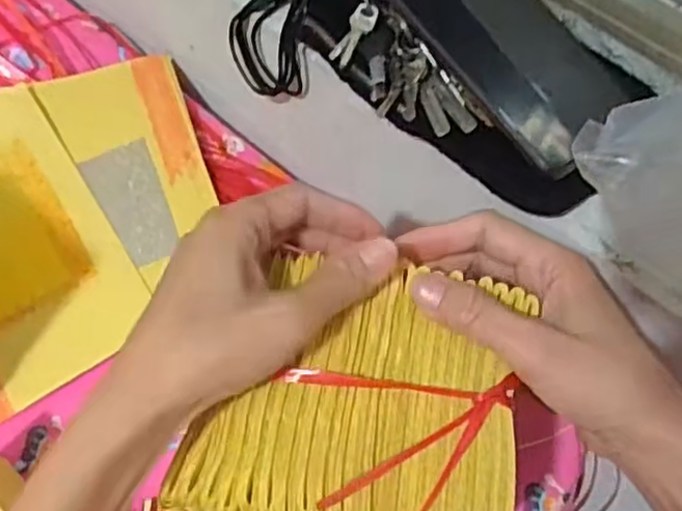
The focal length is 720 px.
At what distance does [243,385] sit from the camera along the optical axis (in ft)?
0.88

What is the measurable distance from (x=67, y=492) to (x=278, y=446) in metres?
0.08

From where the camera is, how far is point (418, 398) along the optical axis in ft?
0.99

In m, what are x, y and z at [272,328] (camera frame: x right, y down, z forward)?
(-0.026, 0.028, 0.274)

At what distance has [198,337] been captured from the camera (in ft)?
0.87

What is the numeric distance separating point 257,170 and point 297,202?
0.779 feet

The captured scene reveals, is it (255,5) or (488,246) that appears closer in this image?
(488,246)

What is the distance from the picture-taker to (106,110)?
554mm

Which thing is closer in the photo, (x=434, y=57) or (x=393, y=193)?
(x=434, y=57)

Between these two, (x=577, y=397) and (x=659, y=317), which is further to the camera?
(x=659, y=317)

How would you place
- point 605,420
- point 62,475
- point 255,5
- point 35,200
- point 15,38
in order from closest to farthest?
point 62,475 → point 605,420 → point 255,5 → point 35,200 → point 15,38

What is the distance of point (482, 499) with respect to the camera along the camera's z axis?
28.3 centimetres

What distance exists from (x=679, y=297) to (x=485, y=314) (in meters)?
0.13

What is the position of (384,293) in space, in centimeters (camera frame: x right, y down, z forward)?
(2.0, 1.7, 32.2)

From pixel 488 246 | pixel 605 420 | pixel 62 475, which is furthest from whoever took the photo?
pixel 488 246

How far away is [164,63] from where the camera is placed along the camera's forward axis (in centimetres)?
58.5

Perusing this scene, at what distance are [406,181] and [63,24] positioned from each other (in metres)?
0.34

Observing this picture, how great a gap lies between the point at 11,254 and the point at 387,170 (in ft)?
0.90

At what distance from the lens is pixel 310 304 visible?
0.927ft

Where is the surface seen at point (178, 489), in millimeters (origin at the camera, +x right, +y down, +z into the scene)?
(-64, 93, 284)

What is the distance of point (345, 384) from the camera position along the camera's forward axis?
304mm

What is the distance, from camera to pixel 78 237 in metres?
0.52

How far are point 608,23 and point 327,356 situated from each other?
252mm
